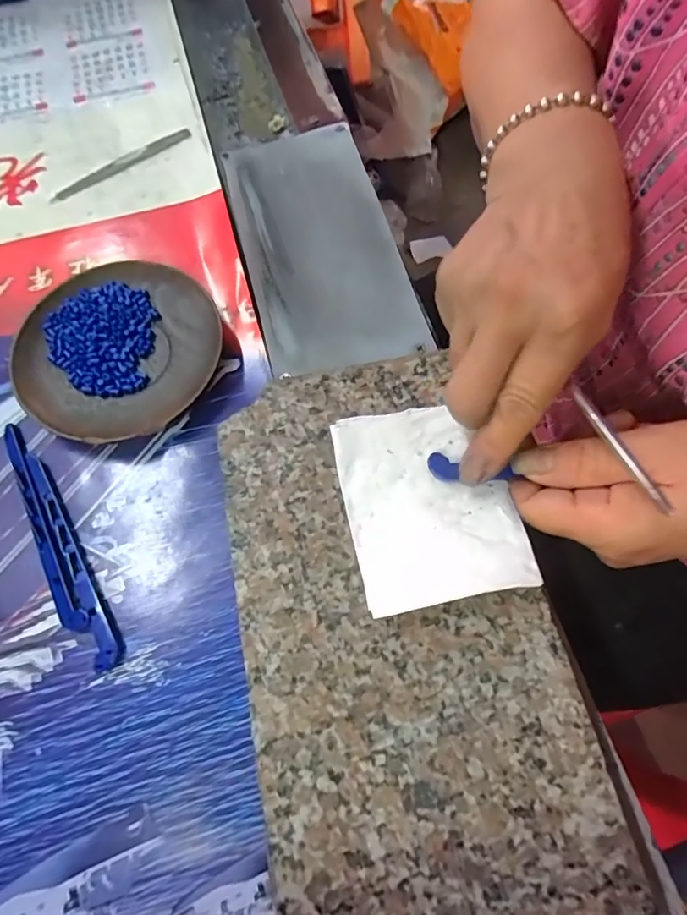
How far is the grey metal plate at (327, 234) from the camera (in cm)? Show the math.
Edges: (298, 133), (356, 365)
Actual size ≈ 15.2 cm
Apparent size = √((356 - 298)² + (365 - 133)²) = 239 px
Focal length ≈ 510 px
Depth = focal length · actual size / apparent size = 510 · 15.2 / 239 = 32.4 cm
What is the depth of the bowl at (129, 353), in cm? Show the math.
Edges: (10, 353), (221, 353)
Actual size ≈ 12.0 cm
Apparent size = 221 - 10 = 211 px
Depth = focal length · actual size / apparent size = 510 · 12.0 / 211 = 29.0 cm
